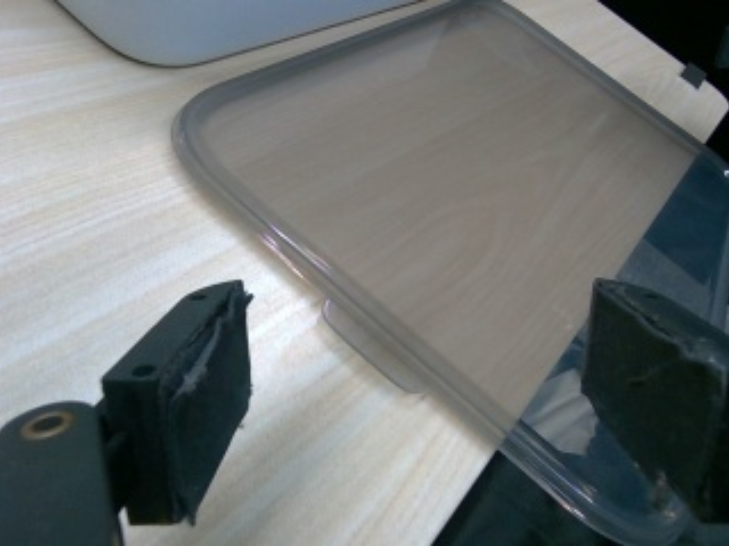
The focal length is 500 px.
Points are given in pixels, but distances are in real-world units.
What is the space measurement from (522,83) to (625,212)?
11.2 cm

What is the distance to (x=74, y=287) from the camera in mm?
144

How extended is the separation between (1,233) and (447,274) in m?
0.150

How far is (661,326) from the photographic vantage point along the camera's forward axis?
76mm

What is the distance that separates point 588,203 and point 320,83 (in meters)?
0.157

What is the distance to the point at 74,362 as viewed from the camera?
13.3 cm

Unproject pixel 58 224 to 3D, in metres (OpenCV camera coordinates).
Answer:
(-0.094, -0.015, 0.154)

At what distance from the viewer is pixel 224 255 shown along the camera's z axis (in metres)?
0.168

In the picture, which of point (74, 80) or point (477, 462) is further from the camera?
point (74, 80)

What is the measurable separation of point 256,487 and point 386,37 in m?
0.259

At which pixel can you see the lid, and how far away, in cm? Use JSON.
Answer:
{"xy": [465, 180], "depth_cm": 23.9}

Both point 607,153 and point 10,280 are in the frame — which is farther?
point 607,153

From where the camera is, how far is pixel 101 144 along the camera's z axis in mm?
177

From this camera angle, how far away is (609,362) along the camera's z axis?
88 mm

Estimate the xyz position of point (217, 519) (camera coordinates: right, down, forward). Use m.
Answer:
(-0.036, 0.061, 0.123)

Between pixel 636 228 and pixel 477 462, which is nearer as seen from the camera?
pixel 477 462

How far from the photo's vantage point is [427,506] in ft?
0.469

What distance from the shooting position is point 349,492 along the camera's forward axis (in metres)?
0.138
